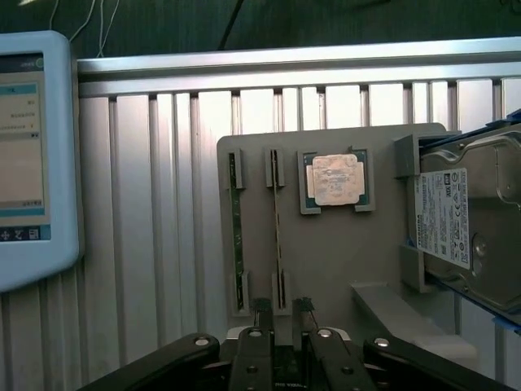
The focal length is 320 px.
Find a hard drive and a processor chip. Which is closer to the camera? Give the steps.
Hard drive: pixel (467, 220), depth: about 19.2 cm
Processor chip: pixel (334, 178), depth: about 27.7 cm
Comparison: 19.2 < 27.7
Answer: hard drive
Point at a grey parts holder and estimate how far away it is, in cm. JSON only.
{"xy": [326, 261], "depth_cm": 29.2}
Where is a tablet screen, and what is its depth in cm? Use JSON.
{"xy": [32, 155], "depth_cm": 28.0}
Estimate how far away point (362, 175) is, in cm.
27.6
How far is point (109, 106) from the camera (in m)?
0.311
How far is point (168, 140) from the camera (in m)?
0.307
